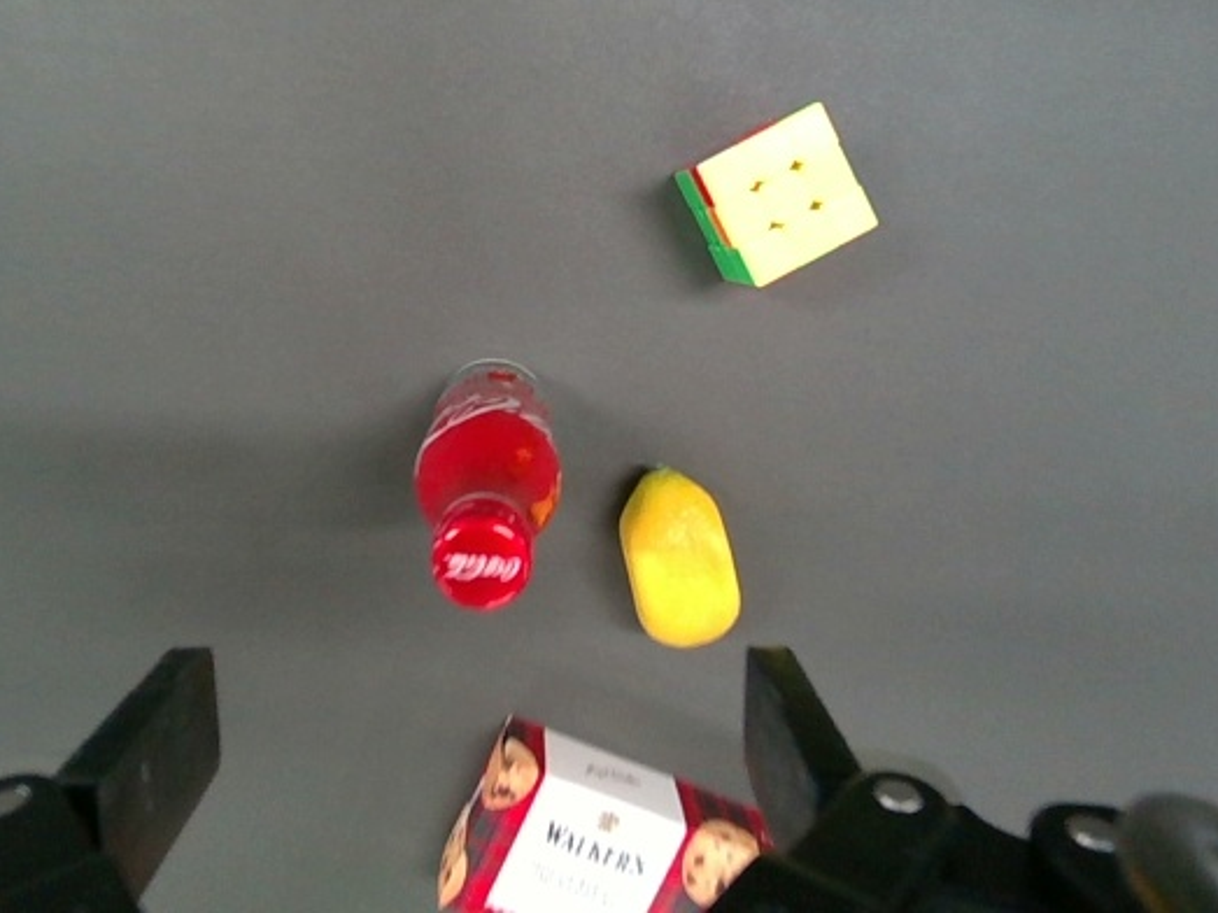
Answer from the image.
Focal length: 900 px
[request] Would the claim that the yellow lemon is smaller than the red cap @ x=483, y=539 be incorrect for the real objects?
[reply] yes
[request] In a smallest-to-largest lineup, would putting the red cap @ x=483, y=539 before the yellow lemon be a mistake?
[reply] no
[request] If the robot finishes with the yellow lemon and moves on to the bottle @ x=487, y=480, is its sideways motion in the image to the right or left?
[reply] left
[request] Two claims: the yellow lemon is to the left of the bottle @ x=487, y=480, or the yellow lemon is to the right of the bottle @ x=487, y=480, from the camera's view. Which direction appears in the false claim: left or right?
[reply] left
[request] If a lamp at the camera lit two equally pale objects, which would get less light, the red cap @ x=483, y=539 or the yellow lemon?
[reply] the yellow lemon
